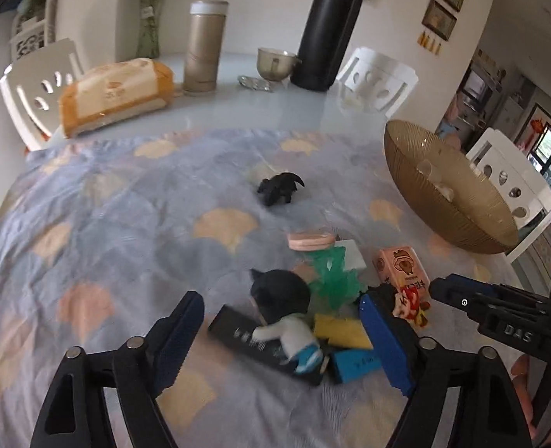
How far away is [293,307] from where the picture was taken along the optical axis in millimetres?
134

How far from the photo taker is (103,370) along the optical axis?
0.053 metres

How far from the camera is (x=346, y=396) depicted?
4.92 inches

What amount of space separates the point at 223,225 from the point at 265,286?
0.079 metres

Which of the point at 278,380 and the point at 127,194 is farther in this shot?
the point at 127,194

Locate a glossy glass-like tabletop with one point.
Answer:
(244, 107)

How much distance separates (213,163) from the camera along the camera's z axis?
0.822 feet

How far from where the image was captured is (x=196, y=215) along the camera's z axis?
19.9 centimetres

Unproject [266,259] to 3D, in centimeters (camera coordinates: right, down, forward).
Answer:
(-0.7, 2.8, 18.6)

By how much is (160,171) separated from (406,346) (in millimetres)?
250

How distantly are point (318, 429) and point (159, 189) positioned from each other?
0.237 meters

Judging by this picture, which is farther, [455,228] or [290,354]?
[455,228]

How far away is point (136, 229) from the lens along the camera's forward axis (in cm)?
17.5

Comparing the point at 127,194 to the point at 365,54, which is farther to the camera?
the point at 365,54

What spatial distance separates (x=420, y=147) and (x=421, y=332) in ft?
0.953

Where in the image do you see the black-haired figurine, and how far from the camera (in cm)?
[283,305], 13.3 cm

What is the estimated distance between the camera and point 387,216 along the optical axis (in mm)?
256

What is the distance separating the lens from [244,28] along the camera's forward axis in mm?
675

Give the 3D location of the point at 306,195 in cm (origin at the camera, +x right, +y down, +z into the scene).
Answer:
(3.3, -3.0, 24.7)
